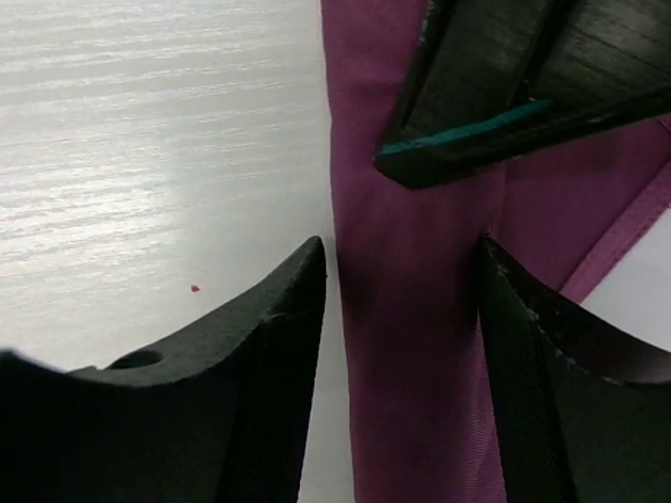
[INFO] the magenta-purple cloth napkin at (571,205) from gripper fingertips: 0.057 metres
